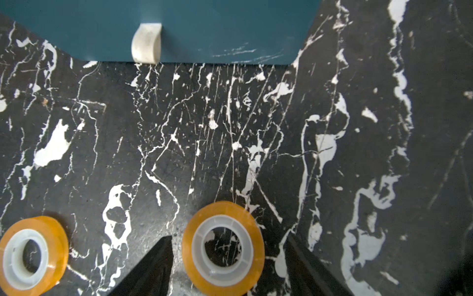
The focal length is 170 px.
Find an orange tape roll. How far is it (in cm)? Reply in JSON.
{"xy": [219, 281], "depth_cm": 10.5}
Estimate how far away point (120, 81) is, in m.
0.141
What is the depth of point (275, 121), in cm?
11.9
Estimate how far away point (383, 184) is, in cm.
10.6
